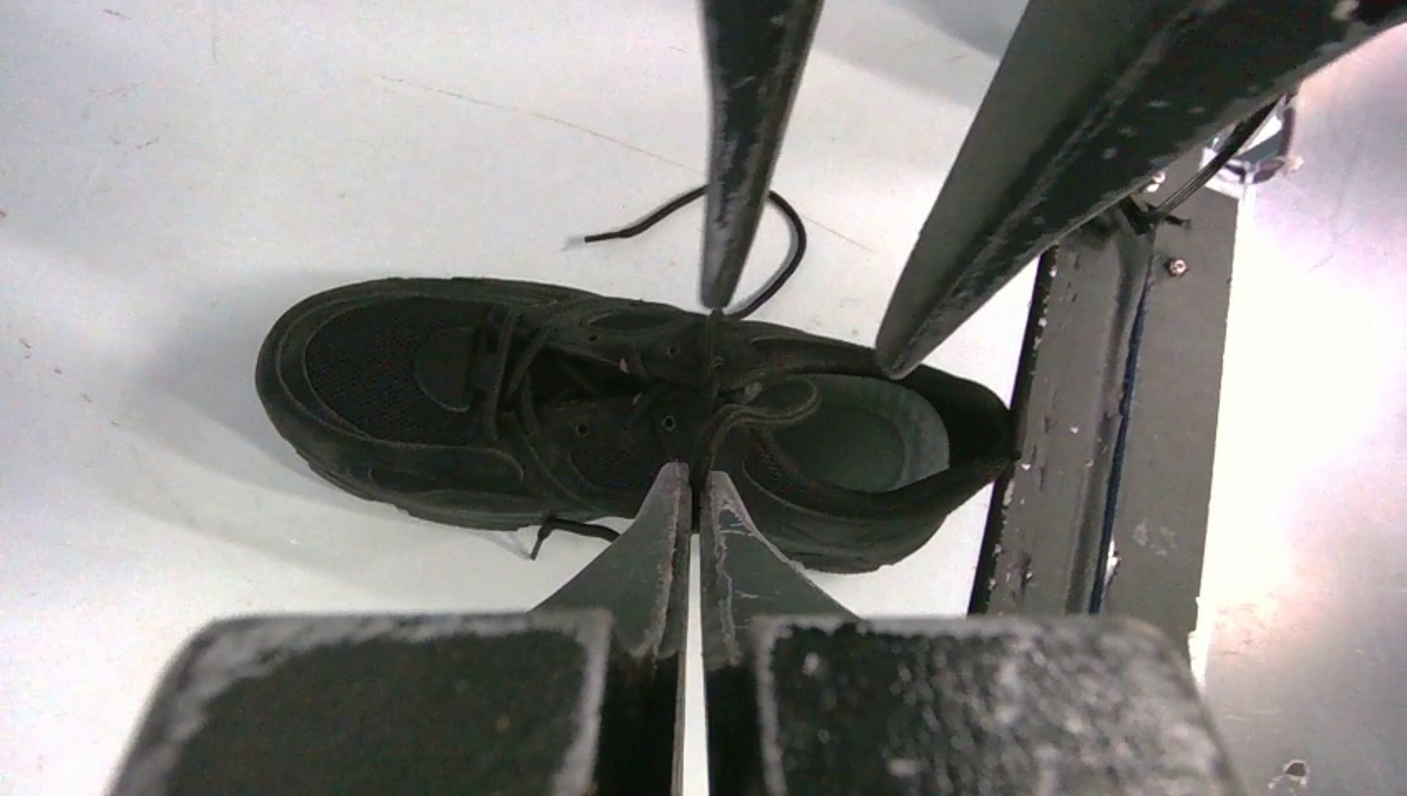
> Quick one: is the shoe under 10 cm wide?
Yes
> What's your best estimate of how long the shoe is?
~25.7 cm
